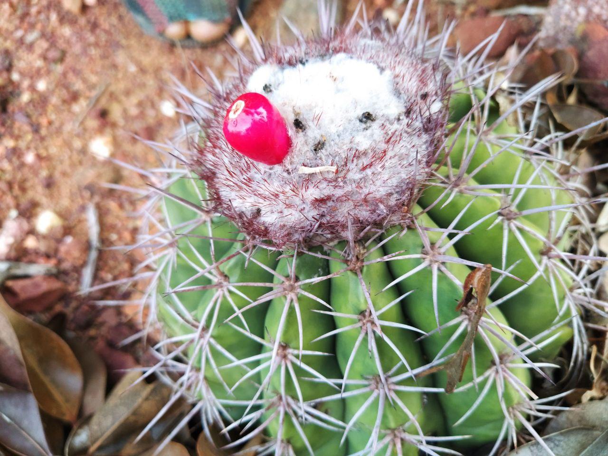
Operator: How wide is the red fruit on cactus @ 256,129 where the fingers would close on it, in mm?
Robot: 17
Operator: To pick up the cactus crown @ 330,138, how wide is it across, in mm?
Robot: 85
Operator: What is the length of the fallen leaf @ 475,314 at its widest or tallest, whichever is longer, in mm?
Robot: 40
